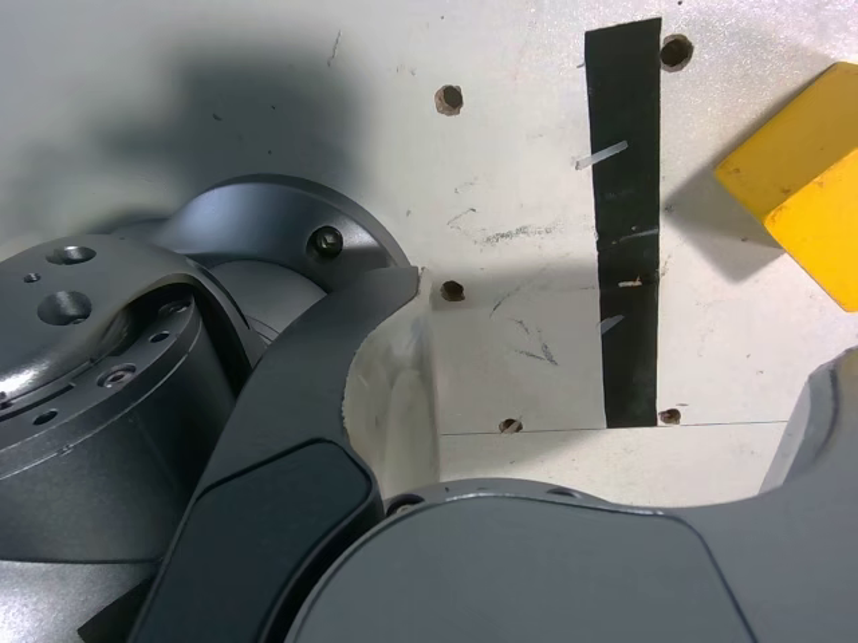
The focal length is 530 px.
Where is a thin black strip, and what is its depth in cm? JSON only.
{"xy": [621, 54], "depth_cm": 14.8}
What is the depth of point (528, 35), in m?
0.149
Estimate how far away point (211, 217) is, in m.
0.182
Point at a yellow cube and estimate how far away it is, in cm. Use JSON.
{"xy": [794, 173], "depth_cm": 12.8}
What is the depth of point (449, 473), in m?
0.255
